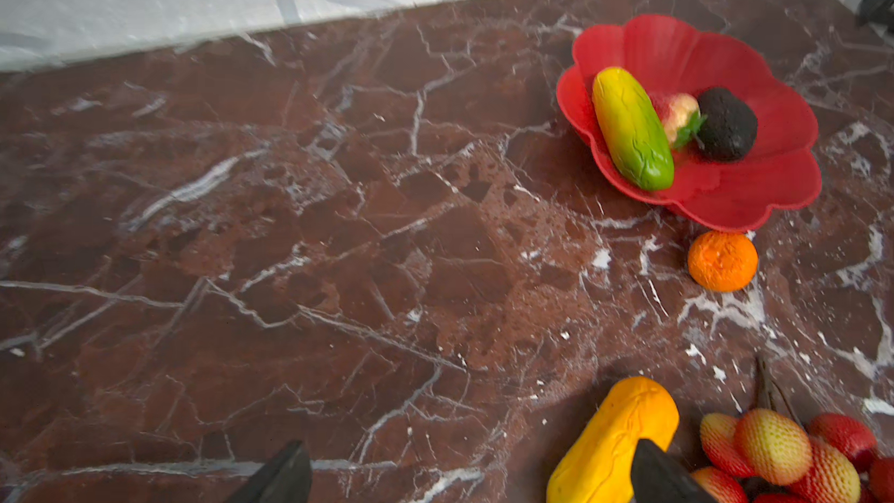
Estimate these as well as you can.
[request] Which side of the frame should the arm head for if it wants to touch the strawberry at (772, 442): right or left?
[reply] right
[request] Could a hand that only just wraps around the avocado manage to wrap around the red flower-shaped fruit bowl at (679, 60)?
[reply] no
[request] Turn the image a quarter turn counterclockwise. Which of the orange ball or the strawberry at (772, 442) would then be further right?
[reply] the strawberry
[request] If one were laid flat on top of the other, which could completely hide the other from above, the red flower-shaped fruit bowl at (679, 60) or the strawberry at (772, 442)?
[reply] the red flower-shaped fruit bowl
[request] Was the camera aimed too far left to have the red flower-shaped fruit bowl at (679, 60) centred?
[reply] yes
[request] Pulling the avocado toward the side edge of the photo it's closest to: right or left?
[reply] right
